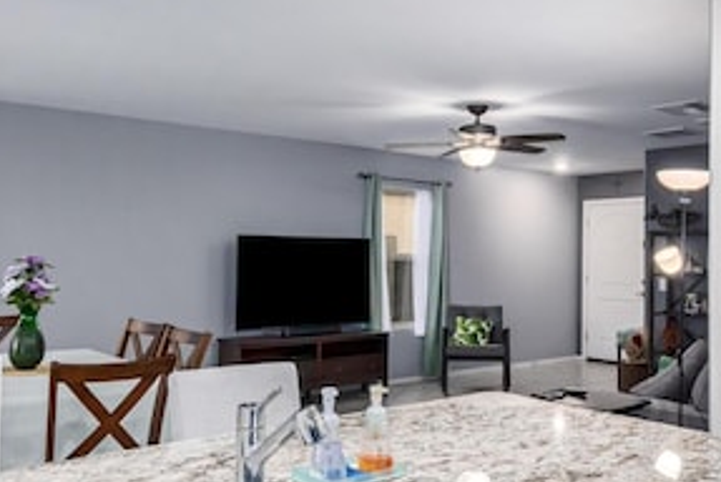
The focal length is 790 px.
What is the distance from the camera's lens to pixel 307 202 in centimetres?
718

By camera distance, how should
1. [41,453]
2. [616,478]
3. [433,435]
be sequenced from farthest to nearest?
1. [41,453]
2. [433,435]
3. [616,478]

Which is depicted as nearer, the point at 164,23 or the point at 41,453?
the point at 41,453

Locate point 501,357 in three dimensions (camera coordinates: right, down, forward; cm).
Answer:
(135, 111, 734)

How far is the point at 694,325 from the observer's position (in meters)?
6.80

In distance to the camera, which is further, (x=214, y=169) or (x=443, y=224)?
(x=443, y=224)

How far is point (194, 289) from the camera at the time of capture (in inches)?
258

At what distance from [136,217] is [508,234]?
418cm

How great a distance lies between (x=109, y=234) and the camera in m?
6.13

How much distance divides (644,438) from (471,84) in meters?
3.31

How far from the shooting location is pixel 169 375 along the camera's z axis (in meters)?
2.88

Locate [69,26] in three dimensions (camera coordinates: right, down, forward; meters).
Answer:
(-1.36, -1.00, 3.87)

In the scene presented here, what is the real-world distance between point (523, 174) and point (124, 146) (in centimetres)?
447

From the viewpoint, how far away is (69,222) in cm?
596

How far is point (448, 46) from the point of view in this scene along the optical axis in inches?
157

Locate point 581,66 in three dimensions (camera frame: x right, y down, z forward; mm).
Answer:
(1233, -962, 4313)

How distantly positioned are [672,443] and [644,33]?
2479 millimetres

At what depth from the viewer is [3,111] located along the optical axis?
5718 millimetres

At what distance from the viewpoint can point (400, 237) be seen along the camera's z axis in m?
8.04

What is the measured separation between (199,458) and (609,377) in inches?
282

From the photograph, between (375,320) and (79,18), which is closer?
(79,18)

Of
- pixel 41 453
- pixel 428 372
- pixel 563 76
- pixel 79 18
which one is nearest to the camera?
pixel 41 453

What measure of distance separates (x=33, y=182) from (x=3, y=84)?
0.87m
